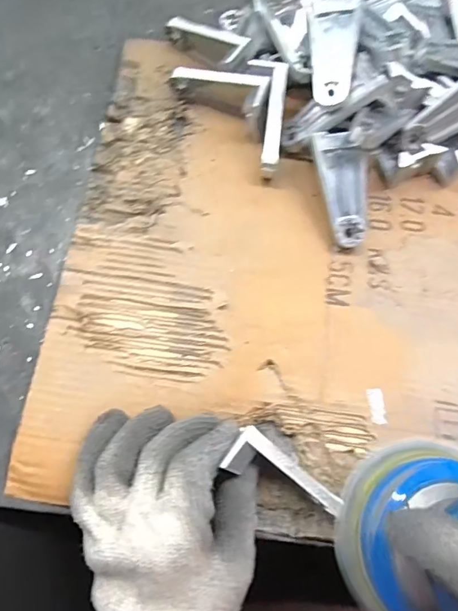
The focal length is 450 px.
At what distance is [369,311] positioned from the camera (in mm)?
357

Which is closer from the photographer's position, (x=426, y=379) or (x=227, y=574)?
(x=227, y=574)

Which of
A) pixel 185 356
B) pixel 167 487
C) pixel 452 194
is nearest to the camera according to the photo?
pixel 167 487

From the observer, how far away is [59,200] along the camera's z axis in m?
0.388

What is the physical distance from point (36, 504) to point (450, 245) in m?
0.375

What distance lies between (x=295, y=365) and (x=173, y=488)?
13.1cm

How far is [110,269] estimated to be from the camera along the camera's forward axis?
1.190 feet

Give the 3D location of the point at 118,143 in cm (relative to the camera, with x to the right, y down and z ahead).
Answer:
(-10.0, -14.7, 40.5)

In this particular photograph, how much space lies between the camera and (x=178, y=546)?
0.245 m

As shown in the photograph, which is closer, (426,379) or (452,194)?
(426,379)

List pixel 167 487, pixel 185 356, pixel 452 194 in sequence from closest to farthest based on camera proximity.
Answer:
pixel 167 487, pixel 185 356, pixel 452 194

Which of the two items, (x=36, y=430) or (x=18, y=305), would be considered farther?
(x=18, y=305)

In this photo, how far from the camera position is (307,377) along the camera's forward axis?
0.338 m

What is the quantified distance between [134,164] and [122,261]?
9.4cm

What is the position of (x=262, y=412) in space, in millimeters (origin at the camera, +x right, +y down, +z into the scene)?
(24, 77, 325)

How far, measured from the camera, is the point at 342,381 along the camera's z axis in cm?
33.7

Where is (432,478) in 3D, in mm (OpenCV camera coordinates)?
(126, 107, 276)

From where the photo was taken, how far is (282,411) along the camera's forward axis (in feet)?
1.091

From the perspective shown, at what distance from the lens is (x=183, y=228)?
37.5 centimetres

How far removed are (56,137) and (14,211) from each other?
8.2 cm

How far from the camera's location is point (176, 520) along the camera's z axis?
0.250 meters

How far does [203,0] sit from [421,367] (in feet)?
1.385
